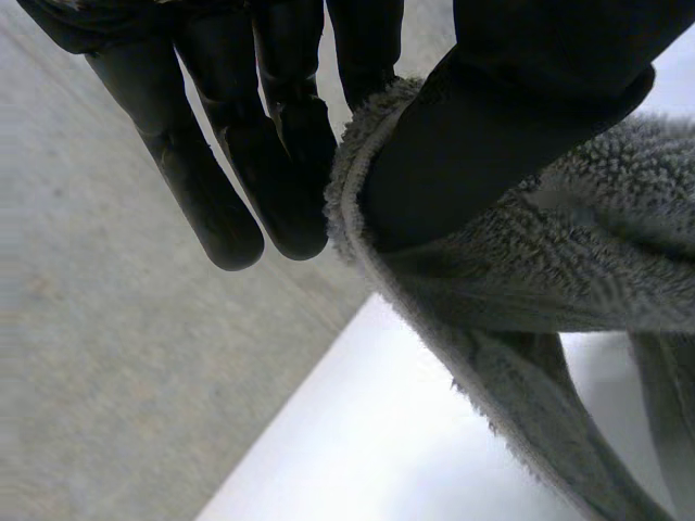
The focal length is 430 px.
From the camera's viewpoint, the closer of the spot at <32, 28> and the spot at <431, 448> is the spot at <431, 448>.
The 3D distance between the spot at <32, 28> and the spot at <429, 469> comes to thirty-two inches.
The distance from the camera to the spot at <77, 454> comes out to twenty-four inches.
The vector from the spot at <77, 454> to the spot at <295, 367> has a length of thirteen inches.
Relative to the camera, the spot at <429, 469> sits at a depth of fifteen inches.
Along the camera's viewing axis, the spot at <295, 367> is twenty-nine inches out.
Looking through the camera, the spot at <72, 479> is about twenty-four inches away.
Relative to the camera, the spot at <267, 431> sits at a depth of twenty-seven inches.
